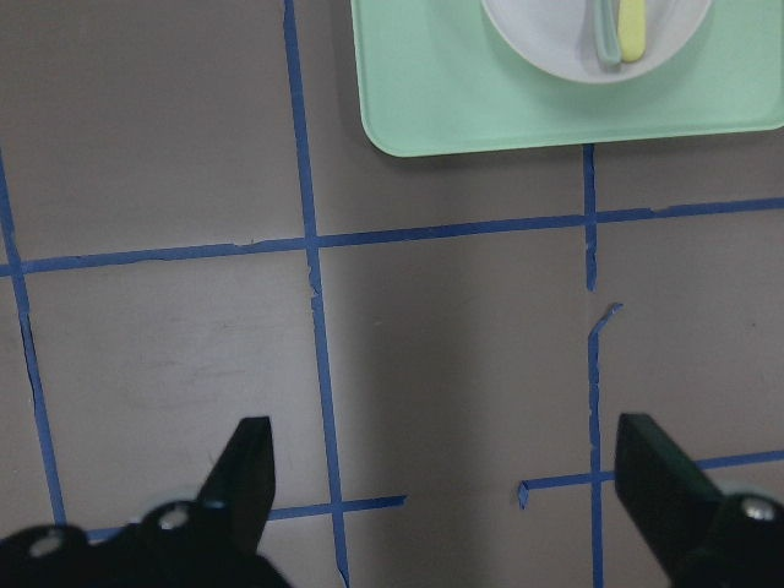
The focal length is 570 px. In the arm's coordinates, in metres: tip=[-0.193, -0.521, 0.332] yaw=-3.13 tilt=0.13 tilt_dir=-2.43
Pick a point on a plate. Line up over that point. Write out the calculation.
Plate: pixel (551, 31)
Spot straight below the gripper: (386, 290)
Gap right in the picture ≈ 0.135 m
Gap up in the picture ≈ 0.208 m
Picture right, in the arm's axes = (cos(yaw), sin(yaw)) = (cos(-3.13), sin(-3.13)) = (-1.000, -0.012)
Picture up, in the arm's axes = (-sin(yaw), cos(yaw)) = (0.012, -1.000)
Move = gap right * picture right + gap up * picture up = 0.135 * (-1.000, -0.012) + 0.208 * (0.012, -1.000) = (-0.133, -0.210) m
New position = tip + move = (-0.193, -0.521) + (-0.133, -0.210) = (-0.326, -0.731) m
Distance to move = sqrt((-0.133)^2 + (-0.210)^2) = 0.249 m
Lined up already (within 0.02 m)? 0.249 >= 0.02, so no
